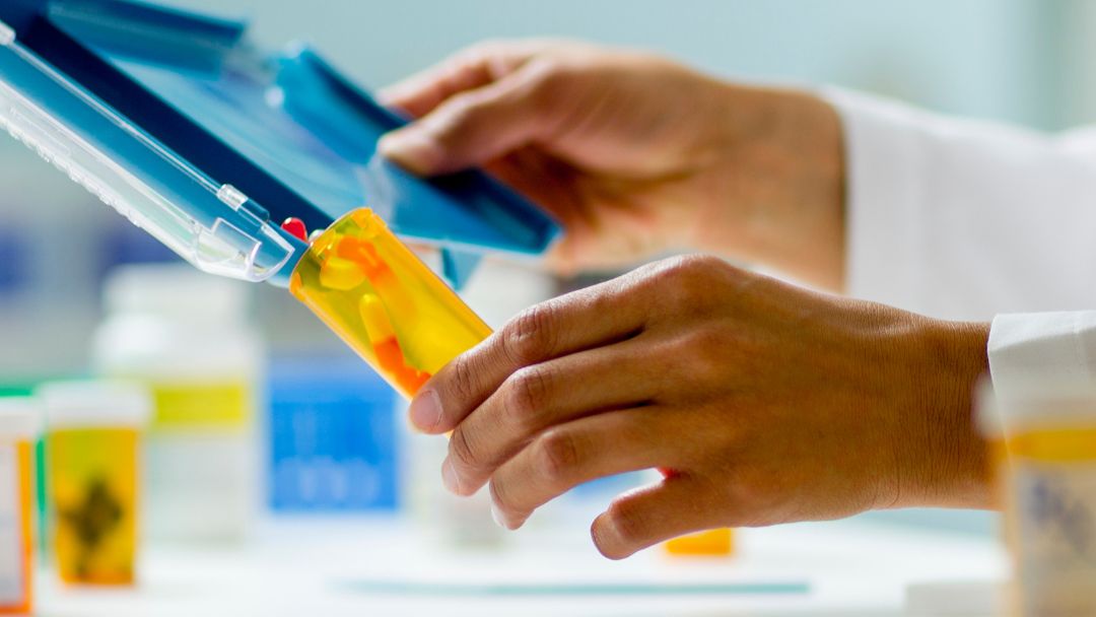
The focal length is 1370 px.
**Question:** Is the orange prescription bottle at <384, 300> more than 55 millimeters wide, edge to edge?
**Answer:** No.

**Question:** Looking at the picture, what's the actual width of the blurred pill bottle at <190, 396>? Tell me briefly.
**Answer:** roughly 72 millimeters

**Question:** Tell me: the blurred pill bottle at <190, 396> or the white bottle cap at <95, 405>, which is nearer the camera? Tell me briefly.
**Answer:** The white bottle cap, it seems.

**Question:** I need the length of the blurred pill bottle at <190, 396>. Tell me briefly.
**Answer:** Probably 128 millimeters.

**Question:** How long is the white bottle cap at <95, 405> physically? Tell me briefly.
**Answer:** About 41 millimeters, I think.

